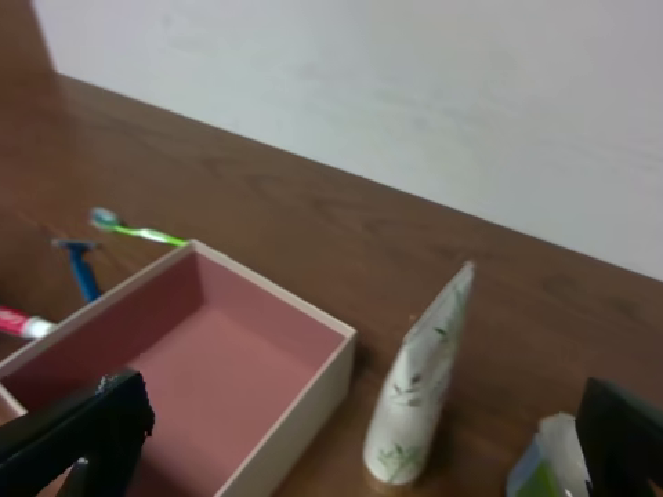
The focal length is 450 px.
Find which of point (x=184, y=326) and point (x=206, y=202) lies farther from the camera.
point (x=206, y=202)
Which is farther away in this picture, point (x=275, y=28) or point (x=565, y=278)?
point (x=275, y=28)
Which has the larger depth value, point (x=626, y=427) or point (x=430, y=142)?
point (x=430, y=142)
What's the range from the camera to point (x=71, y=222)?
59.5 cm
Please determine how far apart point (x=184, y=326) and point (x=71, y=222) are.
24.7 cm
